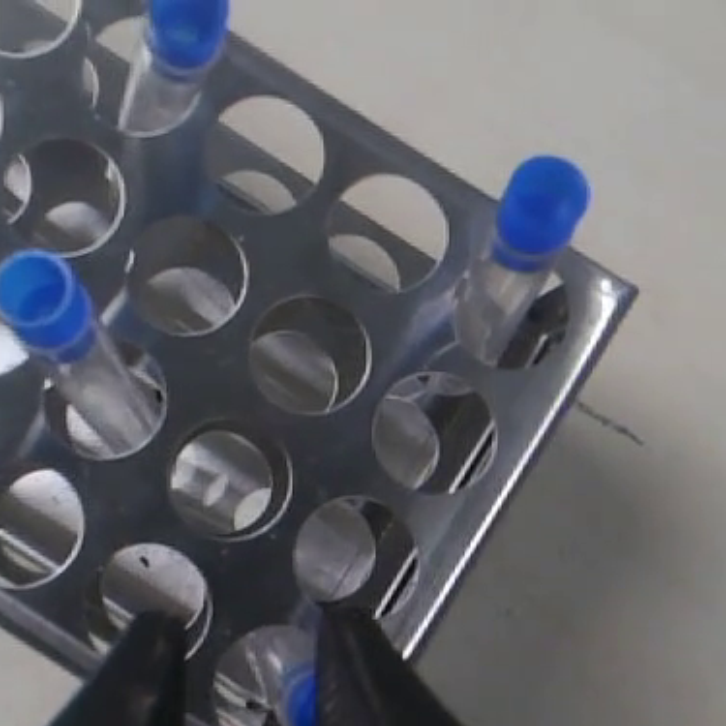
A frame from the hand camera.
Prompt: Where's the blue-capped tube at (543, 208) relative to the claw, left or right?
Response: Right

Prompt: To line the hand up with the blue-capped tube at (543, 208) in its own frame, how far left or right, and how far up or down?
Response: Right by 4.0 centimetres / up by 5.4 centimetres

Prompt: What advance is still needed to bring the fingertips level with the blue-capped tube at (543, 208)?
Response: 3.3 centimetres

